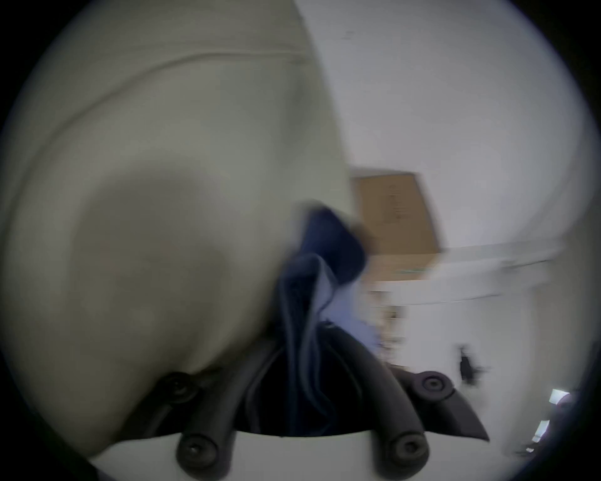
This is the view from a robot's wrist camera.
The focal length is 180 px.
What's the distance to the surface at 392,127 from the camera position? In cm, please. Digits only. 78.5
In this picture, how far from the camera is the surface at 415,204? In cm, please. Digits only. 96.5
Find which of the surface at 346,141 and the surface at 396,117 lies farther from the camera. surface at 346,141
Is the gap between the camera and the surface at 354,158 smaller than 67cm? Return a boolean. False
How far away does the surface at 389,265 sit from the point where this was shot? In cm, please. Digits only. 100.4
